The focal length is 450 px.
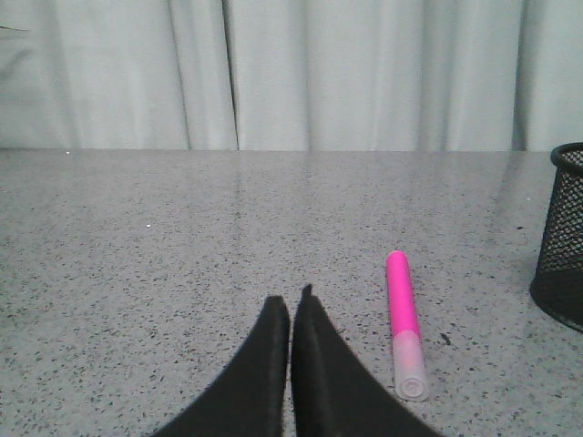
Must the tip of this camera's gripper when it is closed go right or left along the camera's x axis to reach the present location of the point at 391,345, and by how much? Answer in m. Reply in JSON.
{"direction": "right", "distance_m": 0.056}

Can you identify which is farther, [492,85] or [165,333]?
[492,85]

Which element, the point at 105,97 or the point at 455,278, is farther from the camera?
the point at 105,97

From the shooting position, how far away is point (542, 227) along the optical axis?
0.407 metres

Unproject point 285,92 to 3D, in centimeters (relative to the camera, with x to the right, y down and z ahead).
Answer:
(-0.9, -15.1, 62.8)

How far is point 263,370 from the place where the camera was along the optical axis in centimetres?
7.8

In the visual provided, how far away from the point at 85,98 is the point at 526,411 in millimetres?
641

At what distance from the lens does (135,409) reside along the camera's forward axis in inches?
8.44

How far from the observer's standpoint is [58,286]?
31.6 cm

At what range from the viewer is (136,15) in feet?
1.965

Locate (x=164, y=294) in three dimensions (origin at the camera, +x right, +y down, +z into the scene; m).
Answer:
(-0.086, 0.064, 0.304)

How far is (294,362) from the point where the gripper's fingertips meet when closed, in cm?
1.9

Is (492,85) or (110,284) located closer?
(110,284)

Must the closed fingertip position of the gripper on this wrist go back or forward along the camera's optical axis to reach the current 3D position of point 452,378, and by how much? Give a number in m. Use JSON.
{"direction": "forward", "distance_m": 0.116}

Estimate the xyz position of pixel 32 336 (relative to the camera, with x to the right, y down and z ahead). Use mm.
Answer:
(-152, 80, 266)

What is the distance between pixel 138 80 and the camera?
2.065 ft

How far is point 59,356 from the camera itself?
249mm

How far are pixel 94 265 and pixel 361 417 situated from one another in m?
0.322

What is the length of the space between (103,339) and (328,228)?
20.7 centimetres

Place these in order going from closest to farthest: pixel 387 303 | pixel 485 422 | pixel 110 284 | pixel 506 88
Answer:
pixel 485 422 < pixel 387 303 < pixel 110 284 < pixel 506 88

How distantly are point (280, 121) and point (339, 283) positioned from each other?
0.373 m

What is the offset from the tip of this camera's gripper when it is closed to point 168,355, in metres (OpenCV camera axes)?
(-0.067, 0.052, 0.132)

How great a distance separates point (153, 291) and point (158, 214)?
141 millimetres

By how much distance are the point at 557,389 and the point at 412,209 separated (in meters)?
0.236

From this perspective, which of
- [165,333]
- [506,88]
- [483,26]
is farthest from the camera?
[506,88]

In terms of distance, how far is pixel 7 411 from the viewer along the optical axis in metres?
0.213

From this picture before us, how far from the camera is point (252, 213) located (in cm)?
43.7
